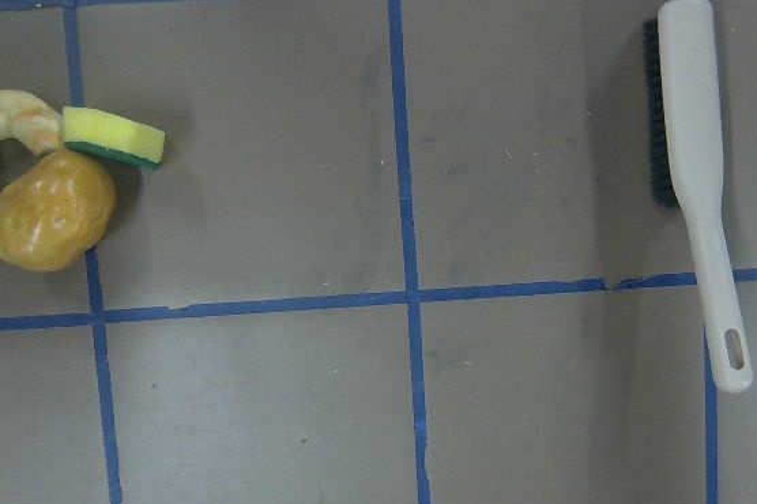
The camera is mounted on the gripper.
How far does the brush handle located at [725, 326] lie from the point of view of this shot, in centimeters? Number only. 42.4
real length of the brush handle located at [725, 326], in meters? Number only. 0.122
